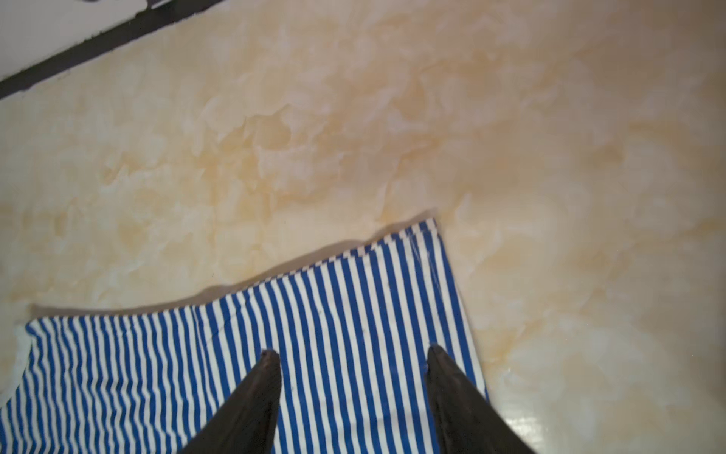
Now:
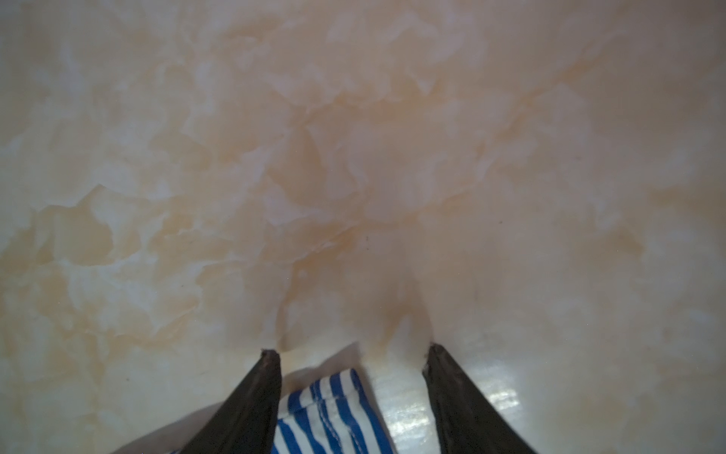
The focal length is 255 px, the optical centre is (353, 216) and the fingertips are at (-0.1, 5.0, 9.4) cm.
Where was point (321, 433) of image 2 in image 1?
[410, 255]
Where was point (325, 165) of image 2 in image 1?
[427, 98]
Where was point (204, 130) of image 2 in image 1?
[357, 75]
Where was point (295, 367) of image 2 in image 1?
[394, 220]
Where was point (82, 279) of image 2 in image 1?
[267, 158]
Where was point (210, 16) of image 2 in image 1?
[369, 13]
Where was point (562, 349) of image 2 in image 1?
[568, 217]
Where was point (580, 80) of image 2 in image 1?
[586, 57]
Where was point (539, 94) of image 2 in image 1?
[561, 64]
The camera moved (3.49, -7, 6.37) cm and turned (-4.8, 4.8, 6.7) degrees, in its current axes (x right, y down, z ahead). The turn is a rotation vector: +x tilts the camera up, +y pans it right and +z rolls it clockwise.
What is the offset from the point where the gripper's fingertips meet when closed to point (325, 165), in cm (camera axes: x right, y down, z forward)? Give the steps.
Match in image 1: (427, 98)
Lens distortion: small, but non-square pixels can throw off triangulation
Estimated depth ≈ 9.5 cm
Right of the camera = (x − centre x) × depth / focal length = (325 − 353) × 9.5 / 255 = -1.0 cm
Down from the camera = (y − centre y) × depth / focal length = (165 − 216) × 9.5 / 255 = -1.9 cm
Offset = (right, down, depth) − fingertips = (-1.0, -1.9, 9.5) − (-0.1, 5.0, 9.4) = (-0.9, -6.9, 0.1) cm
Between the fingers? no
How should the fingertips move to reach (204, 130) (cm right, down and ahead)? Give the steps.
Match in image 1: (357, 75)
Lens distortion: small
Corrected for the turn = (357, 75) rotated by (4.8, -4.8, -6.7) degrees = (317, 47)
Disparity in x = 317 − 204 = 113 px
Pixels from centre = 317 − 353 = -36 px
Depth = (focal length × move right − pixels from centre × move ahead) / disparity = (255 × 3.49 − (-36) × 6.37) / 113 = (889.95 − (-229.32)) / 113 = 1119.27 / 113 = 9.9 cm
Right of the camera ≈ -5.8 cm
Down from the camera ≈ -3.1 cm
Offset = (right, down, depth) − fingertips = (-5.8, -3.1, 9.9) − (-0.1, 5.0, 9.4) = (-5.7, -8.1, 0.5) cm
Between the fingers? no
